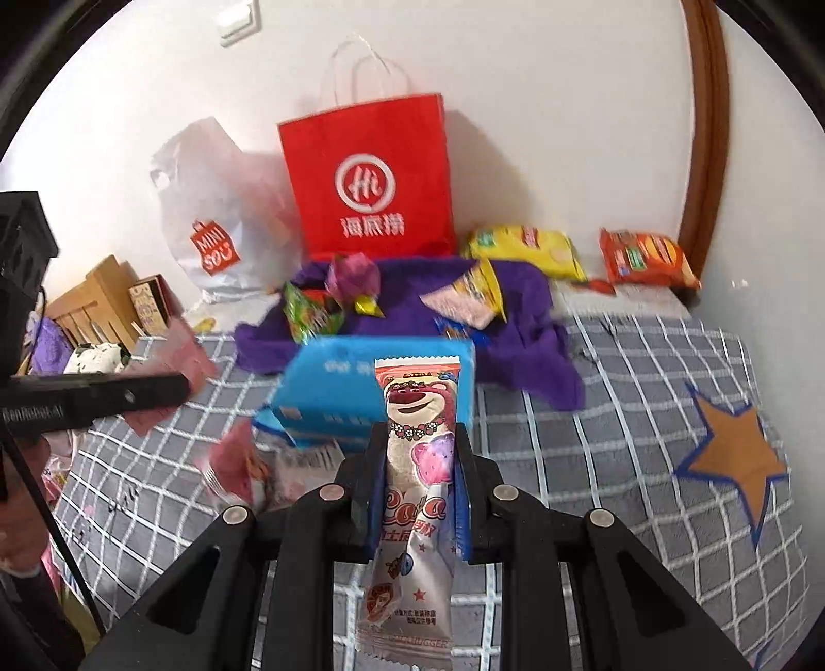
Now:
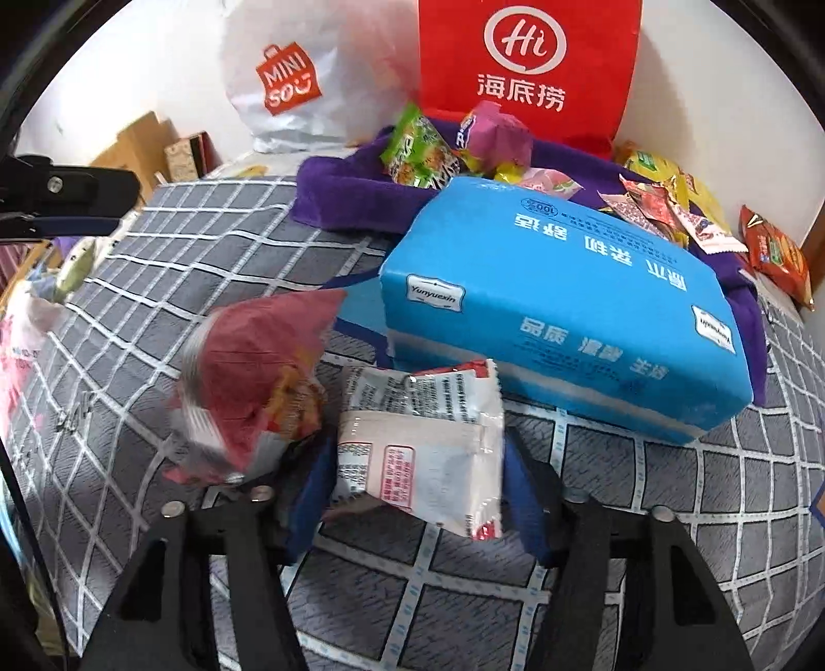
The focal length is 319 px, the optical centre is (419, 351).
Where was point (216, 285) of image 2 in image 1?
[201, 415]
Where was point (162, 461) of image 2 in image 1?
[190, 509]
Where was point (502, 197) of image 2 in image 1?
[324, 352]
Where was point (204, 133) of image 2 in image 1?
[159, 275]
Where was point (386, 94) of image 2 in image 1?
[283, 248]
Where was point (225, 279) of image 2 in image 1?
[205, 412]
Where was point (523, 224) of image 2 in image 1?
[329, 367]
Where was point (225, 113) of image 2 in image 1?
[172, 259]
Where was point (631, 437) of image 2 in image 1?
hidden
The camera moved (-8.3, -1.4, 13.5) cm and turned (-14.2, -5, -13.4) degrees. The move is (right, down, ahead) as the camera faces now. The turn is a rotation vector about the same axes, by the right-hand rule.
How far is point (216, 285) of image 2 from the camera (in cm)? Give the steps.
Match in image 1: (201, 415)
Lens distortion: too large to triangulate
Depth by eye ~ 17.8 cm
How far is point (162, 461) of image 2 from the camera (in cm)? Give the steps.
Match in image 1: (190, 509)
Lens distortion: too large to triangulate
Depth by eye ~ 10.4 cm
